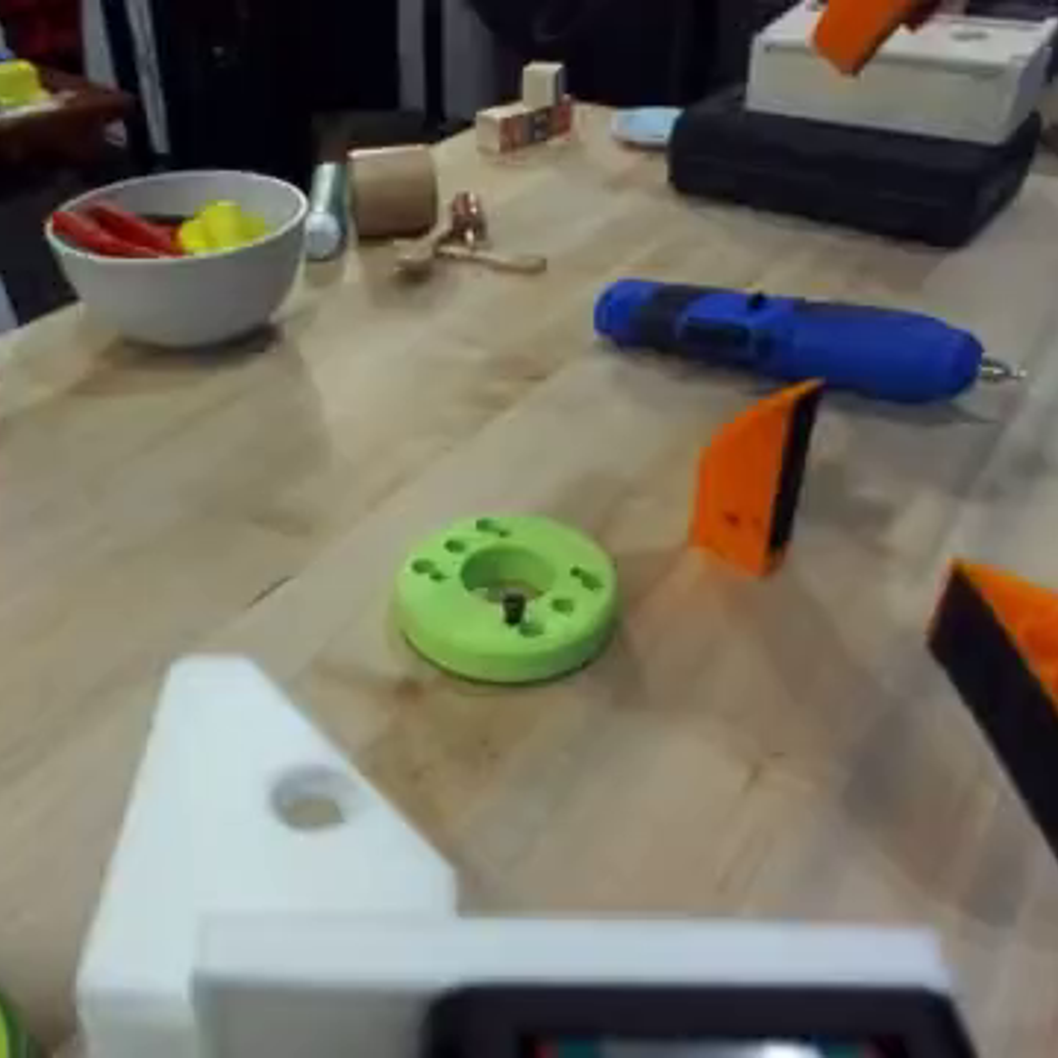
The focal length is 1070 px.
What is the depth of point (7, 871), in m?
0.350
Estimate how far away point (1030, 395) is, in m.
0.574
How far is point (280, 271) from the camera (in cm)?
62.9
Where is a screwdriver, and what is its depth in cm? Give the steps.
Location: (886, 354)
Edge pixels: (599, 306), (1025, 377)
Size in pixels = √((1025 − 599)² + (377 − 306)²) = 432 px
Real size ≈ 23.5 cm
Depth = focal length × real size / size in pixels = 1070 × 23.5 / 432 = 58.2 cm
